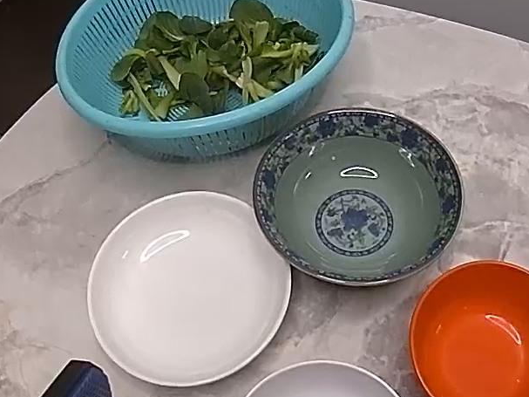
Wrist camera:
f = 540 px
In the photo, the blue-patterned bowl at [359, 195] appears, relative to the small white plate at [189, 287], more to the right.
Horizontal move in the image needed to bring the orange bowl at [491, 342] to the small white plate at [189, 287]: left.
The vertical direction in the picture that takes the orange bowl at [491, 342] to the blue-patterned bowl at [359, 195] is up.
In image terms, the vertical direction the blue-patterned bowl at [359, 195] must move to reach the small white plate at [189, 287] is down.
